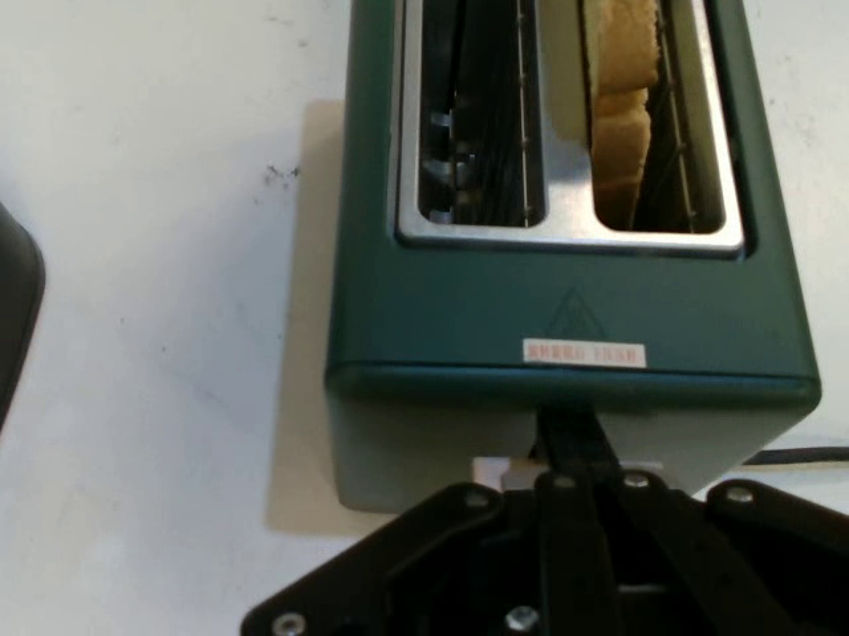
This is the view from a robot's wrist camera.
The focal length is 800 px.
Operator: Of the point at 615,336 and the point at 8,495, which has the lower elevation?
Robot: the point at 8,495
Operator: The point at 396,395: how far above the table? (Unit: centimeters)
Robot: 15.2 cm
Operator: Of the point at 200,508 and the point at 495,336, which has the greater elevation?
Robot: the point at 495,336
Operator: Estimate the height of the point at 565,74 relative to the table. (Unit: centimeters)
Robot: 15.6 cm
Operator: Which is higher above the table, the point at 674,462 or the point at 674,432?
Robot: the point at 674,432
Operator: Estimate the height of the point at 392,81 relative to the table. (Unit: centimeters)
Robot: 15.1 cm
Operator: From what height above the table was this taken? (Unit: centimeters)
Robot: 33.4 cm
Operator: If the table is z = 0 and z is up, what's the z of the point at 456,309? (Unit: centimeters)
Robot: 15.7 cm
